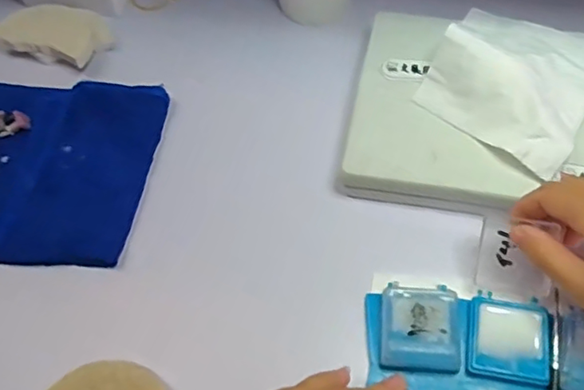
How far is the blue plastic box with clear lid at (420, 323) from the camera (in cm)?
30.5
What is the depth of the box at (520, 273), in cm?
30.7
